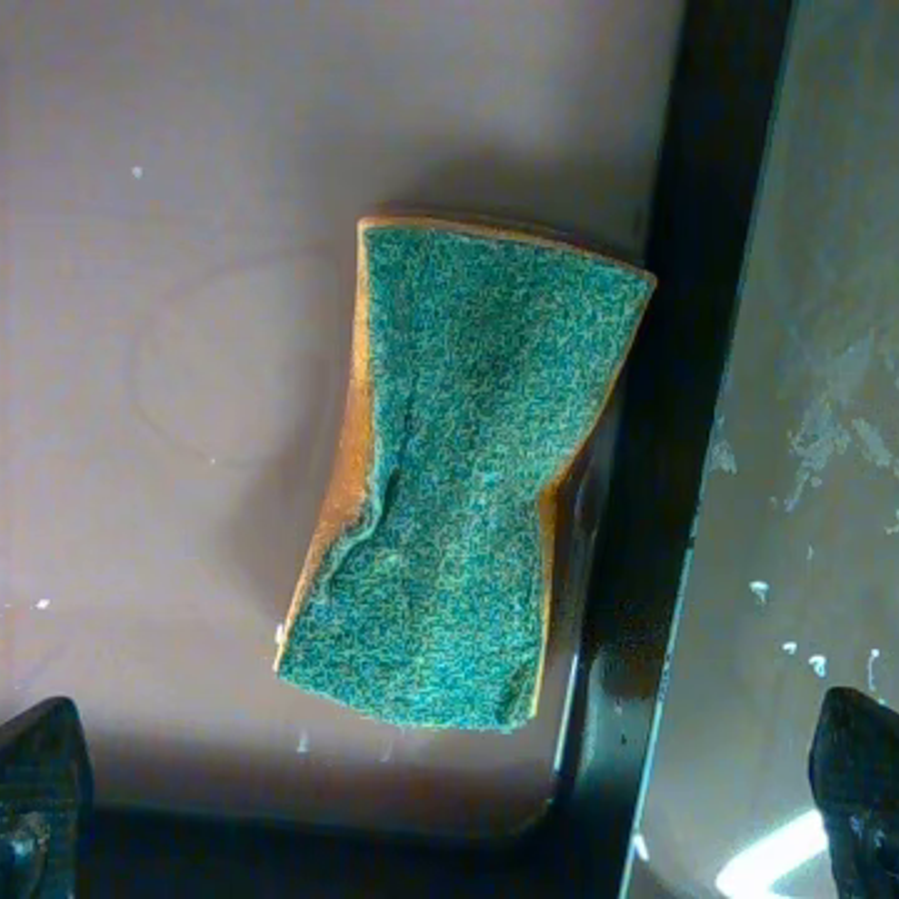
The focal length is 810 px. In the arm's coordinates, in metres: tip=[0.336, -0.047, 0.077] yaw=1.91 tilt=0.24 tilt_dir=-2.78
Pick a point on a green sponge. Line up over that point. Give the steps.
Green sponge: pixel (458, 475)
Where the gripper would land: (455, 571)
Offset right in the picture ≈ 0.000 m
Offset up in the picture ≈ 0.018 m
Picture right, in the arm's axes = (cos(yaw), sin(yaw)) = (cos(1.91), sin(1.91)) = (-0.333, 0.943)
Picture up, in the arm's axes = (-sin(yaw), cos(yaw)) = (-0.943, -0.333)
Move = offset right × picture right + offset up × picture up = 0.000 × (-0.333, 0.943) + 0.018 × (-0.943, -0.333) = (-0.017, -0.006) m
New position = tip + move = (0.336, -0.047) + (-0.017, -0.006) = (0.319, -0.053) m
Distance to move = √((-0.017)² + (-0.006)²) = 0.018 m
Lined up already (within 0.02 m)? 0.018 < 0.02, so yes
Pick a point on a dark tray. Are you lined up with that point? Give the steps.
Dark tray: pixel (685, 375)
Where the gripper would land: (455, 571)
Offset right in the picture ≈ 0.043 m
Offset up in the picture ≈ 0.035 m
Picture right, in the arm's axes = (cos(yaw), sin(yaw)) = (cos(1.91), sin(1.91)) = (-0.333, 0.943)
Picture up, in the arm's axes = (-sin(yaw), cos(yaw)) = (-0.943, -0.333)
Move = offset right × picture right + offset up × picture up = 0.043 × (-0.333, 0.943) + 0.035 × (-0.943, -0.333) = (-0.047, 0.029) m
New position = tip + move = (0.336, -0.047) + (-0.047, 0.029) = (0.289, -0.018) m
Distance to move = √((-0.047)² + 0.029²) = 0.055 m
Lined up (within 0.02 m)? 0.055 ≥ 0.02, so no
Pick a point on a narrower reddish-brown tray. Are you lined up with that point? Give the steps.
Narrower reddish-brown tray: pixel (31, 375)
Where the gripper would land: (455, 571)
Offset right in the picture ≈ -0.090 m
Offset up in the picture ≈ 0.032 m
Picture right, in the arm's axes = (cos(yaw), sin(yaw)) = (cos(1.91), sin(1.91)) = (-0.333, 0.943)
Picture up, in the arm's axes = (-sin(yaw), cos(yaw)) = (-0.943, -0.333)
Move = offset right × picture right + offset up × picture up = -0.090 × (-0.333, 0.943) + 0.032 × (-0.943, -0.333) = (0.000, -0.096) m
New position = tip + move = (0.336, -0.047) + (0.000, -0.096) = (0.336, -0.143) m
Distance to move = √(0.000² + (-0.096)²) = 0.096 m
Lined up (within 0.02 m)? 0.096 ≥ 0.02, so no
